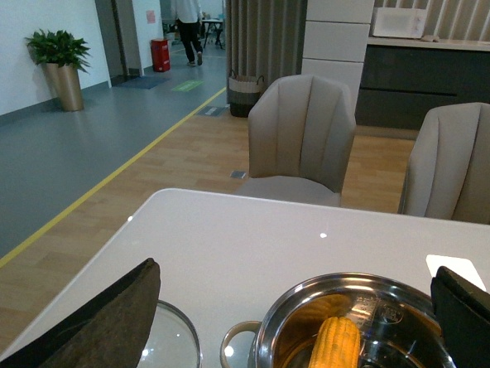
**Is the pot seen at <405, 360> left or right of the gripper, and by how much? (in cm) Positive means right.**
+15.7

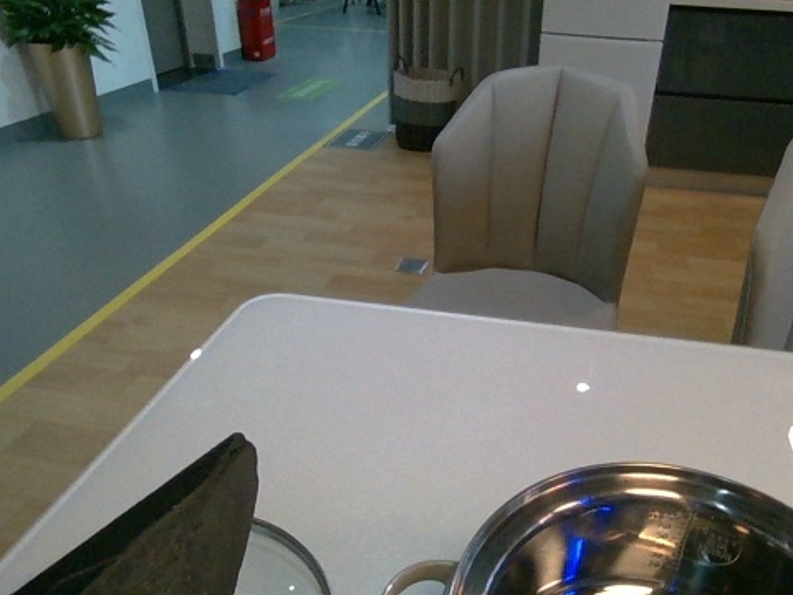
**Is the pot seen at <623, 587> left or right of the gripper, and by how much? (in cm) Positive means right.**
+8.8

